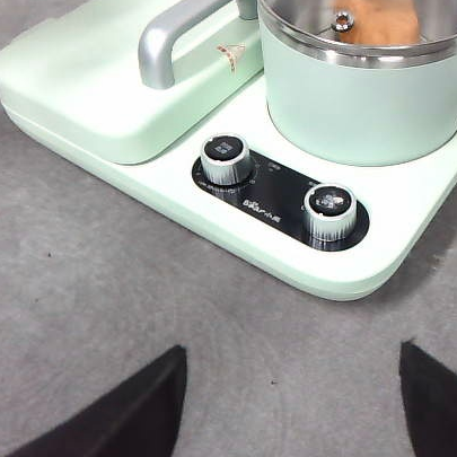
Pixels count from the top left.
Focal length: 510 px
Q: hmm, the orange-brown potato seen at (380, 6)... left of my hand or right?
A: From what I can see, right.
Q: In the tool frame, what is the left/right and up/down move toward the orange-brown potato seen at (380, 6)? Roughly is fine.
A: It's 2 inches right and 4 inches up in the gripper's frame.
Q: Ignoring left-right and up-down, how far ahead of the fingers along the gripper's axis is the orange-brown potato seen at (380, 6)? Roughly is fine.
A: The orange-brown potato seen at (380, 6): 10 inches.
